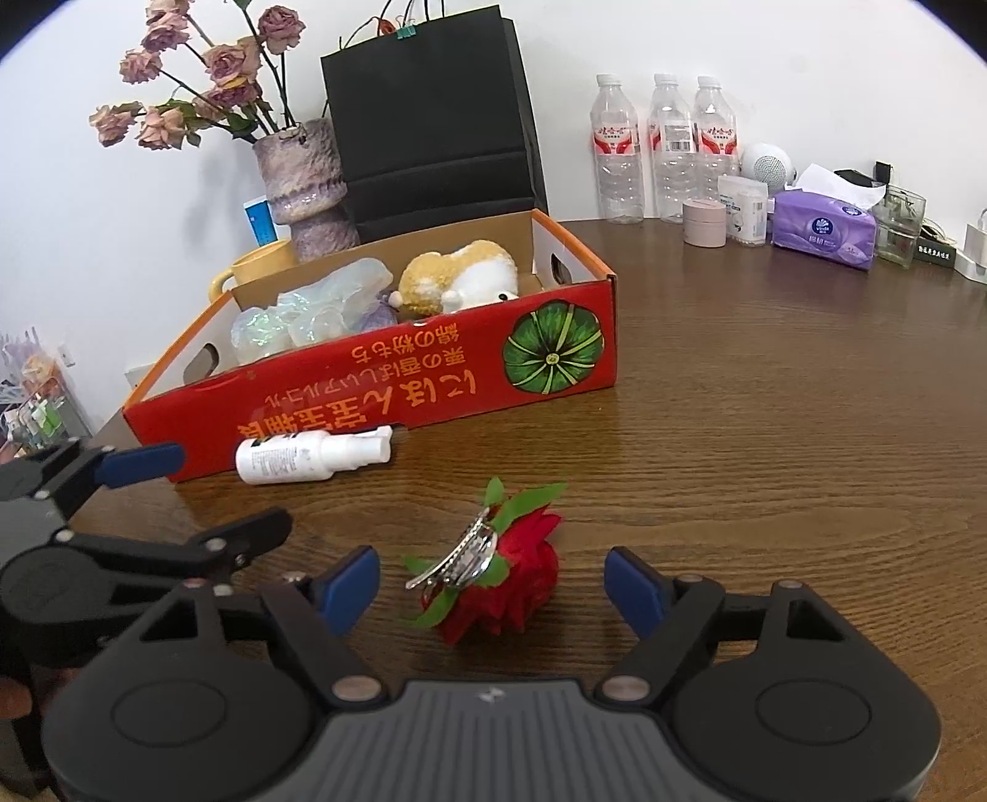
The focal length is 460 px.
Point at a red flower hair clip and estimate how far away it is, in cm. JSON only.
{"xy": [493, 570], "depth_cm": 14.7}
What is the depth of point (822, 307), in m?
0.330
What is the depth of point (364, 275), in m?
0.342
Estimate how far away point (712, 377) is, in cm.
27.3
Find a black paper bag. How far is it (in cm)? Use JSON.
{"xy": [431, 117], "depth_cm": 46.0}
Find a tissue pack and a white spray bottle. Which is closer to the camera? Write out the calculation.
Tissue pack: pixel (824, 231), depth ~ 39.8 cm
White spray bottle: pixel (311, 455), depth ~ 24.1 cm
Comparison: 24.1 < 39.8
Closer: white spray bottle
